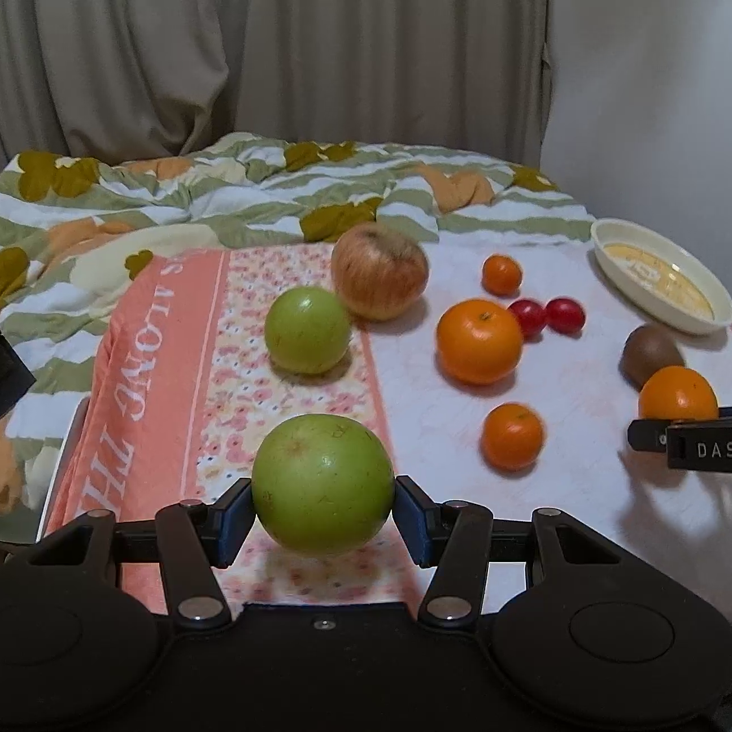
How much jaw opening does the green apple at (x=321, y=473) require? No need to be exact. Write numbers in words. Forty-six millimetres
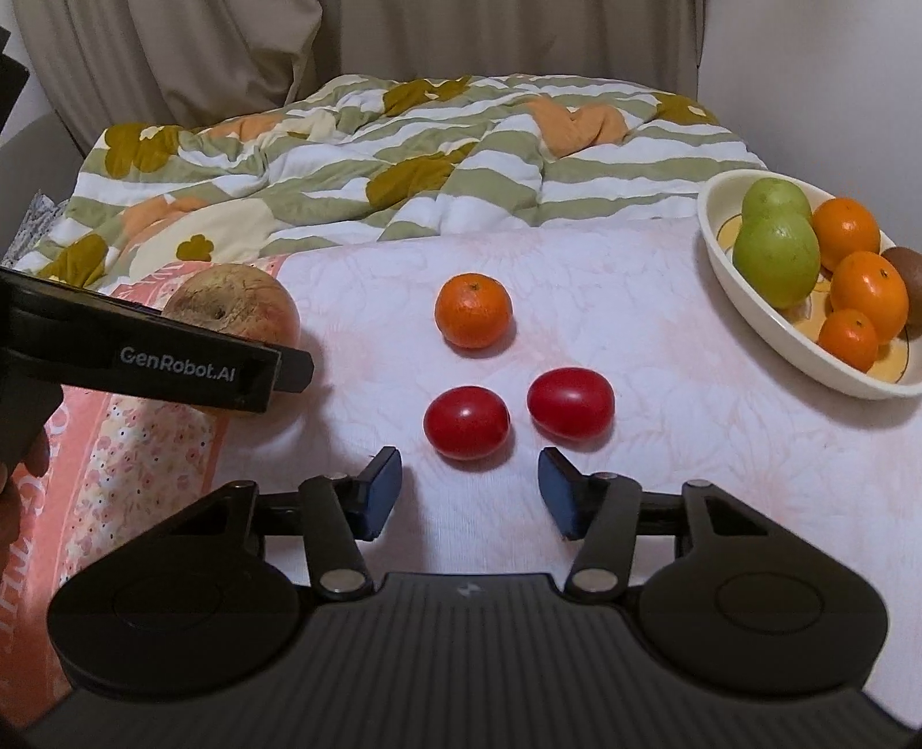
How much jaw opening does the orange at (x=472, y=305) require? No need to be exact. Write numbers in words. Thirty-six millimetres
